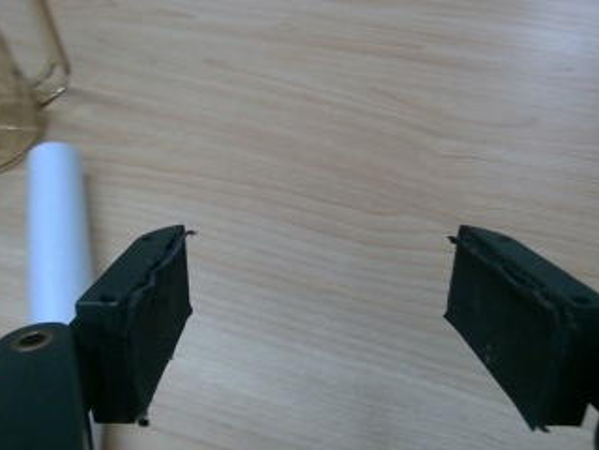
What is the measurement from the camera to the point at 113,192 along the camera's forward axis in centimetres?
21.0

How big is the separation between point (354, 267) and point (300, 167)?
2.59 inches

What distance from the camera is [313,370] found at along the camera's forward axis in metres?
0.158

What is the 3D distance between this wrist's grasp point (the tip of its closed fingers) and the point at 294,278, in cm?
7.2

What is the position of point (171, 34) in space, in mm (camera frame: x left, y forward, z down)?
(96, 300, -142)

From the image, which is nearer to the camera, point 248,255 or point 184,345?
point 184,345

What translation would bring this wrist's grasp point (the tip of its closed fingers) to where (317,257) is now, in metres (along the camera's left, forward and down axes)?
(-0.004, 0.075, 0.009)

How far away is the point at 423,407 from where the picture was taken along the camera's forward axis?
15.1cm

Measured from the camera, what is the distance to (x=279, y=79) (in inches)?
10.47

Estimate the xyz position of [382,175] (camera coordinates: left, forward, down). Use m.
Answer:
(-0.044, 0.217, -0.026)

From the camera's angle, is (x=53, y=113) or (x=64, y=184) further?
(x=53, y=113)

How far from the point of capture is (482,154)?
226mm

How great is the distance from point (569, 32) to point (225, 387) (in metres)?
0.331

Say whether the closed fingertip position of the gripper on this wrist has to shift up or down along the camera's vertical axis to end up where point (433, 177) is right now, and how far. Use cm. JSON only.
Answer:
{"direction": "up", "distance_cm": 3.2}

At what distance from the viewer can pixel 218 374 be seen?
157mm

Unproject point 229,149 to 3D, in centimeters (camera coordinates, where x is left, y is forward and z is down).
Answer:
(4.0, 22.9, -4.3)

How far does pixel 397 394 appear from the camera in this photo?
0.504 feet

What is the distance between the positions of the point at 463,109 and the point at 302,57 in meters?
0.112

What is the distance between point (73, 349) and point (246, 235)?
5.33 inches

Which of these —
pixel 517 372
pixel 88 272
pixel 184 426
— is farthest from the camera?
pixel 88 272

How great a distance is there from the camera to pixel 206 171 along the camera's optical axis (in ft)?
0.719

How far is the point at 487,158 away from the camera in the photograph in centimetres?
22.4

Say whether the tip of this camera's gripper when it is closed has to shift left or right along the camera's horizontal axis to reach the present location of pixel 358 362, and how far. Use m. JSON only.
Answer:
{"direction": "right", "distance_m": 0.019}

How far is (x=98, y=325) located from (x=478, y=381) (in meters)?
0.143

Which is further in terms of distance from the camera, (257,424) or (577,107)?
(577,107)

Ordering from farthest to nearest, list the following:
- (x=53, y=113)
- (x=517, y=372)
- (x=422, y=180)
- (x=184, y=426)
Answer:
(x=53, y=113), (x=422, y=180), (x=184, y=426), (x=517, y=372)

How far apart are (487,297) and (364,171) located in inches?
5.53
